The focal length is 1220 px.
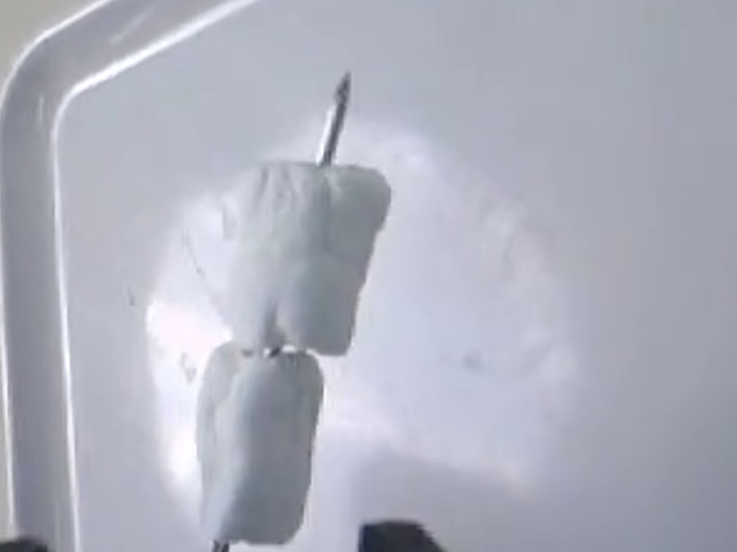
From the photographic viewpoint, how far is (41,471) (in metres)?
0.323

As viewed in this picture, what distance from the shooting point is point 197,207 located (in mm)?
305

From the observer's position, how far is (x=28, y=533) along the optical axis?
1.046 ft

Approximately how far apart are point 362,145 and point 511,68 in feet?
0.125

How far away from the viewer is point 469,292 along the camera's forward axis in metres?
0.254

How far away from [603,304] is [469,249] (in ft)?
0.104

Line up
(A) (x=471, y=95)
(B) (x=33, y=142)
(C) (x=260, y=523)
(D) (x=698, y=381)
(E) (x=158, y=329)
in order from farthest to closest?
(B) (x=33, y=142) > (E) (x=158, y=329) > (A) (x=471, y=95) > (D) (x=698, y=381) > (C) (x=260, y=523)

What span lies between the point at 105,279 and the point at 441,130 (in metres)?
0.109

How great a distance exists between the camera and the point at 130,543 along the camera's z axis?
0.993ft

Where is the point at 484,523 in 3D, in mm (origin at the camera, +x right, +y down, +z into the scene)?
(22, 48, 244)

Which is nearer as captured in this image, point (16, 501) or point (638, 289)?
point (638, 289)

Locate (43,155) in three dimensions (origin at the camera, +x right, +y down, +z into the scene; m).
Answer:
(-0.093, -0.035, 0.345)

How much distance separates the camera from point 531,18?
25.3cm

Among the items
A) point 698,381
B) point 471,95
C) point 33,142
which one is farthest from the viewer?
point 33,142

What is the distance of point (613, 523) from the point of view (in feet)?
0.750

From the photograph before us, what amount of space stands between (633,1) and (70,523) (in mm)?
189

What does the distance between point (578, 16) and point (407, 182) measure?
48 mm

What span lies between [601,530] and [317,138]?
10.8 cm

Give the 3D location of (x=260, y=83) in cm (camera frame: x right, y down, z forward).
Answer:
(-2.6, -4.7, 29.7)

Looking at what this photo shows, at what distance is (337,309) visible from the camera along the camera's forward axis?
14.0cm

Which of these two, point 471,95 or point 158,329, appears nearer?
point 471,95

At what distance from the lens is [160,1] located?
0.320 metres

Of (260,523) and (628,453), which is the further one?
(628,453)
